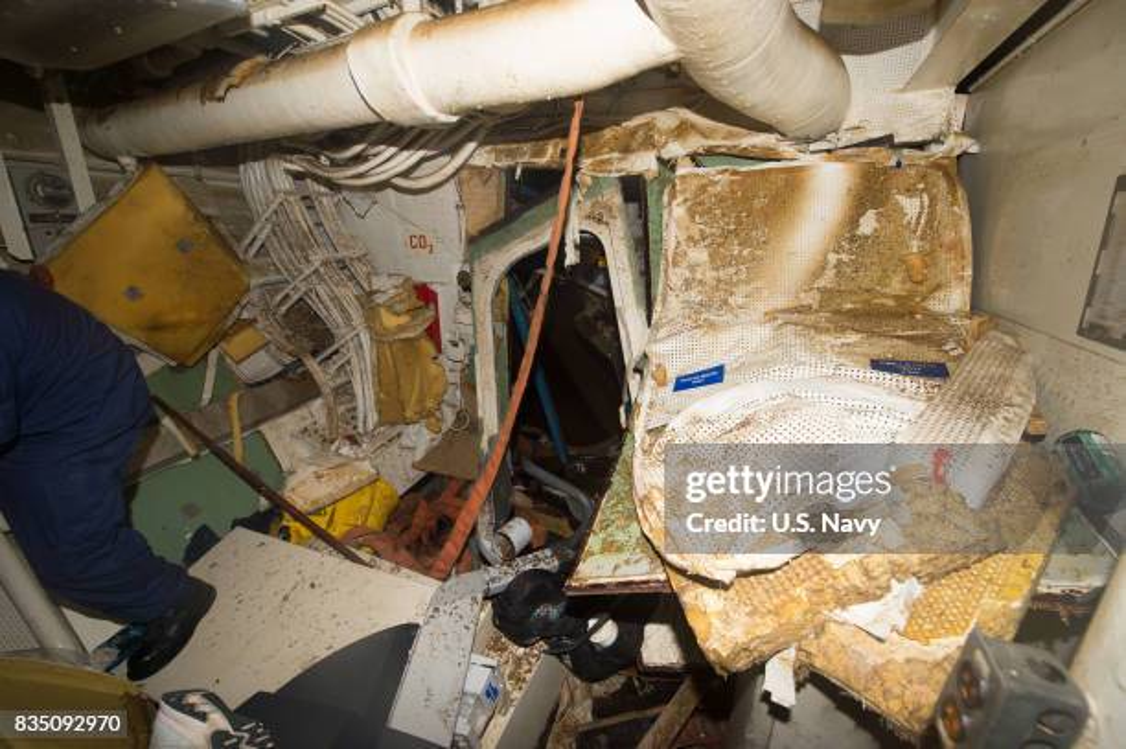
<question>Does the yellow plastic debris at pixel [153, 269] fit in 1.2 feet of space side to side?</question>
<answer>No</answer>
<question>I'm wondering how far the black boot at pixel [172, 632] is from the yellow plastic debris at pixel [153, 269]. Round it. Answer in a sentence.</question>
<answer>The real-world distance between the yellow plastic debris at pixel [153, 269] and the black boot at pixel [172, 632] is approximately 3 feet.</answer>
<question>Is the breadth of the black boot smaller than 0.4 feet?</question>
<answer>Yes</answer>
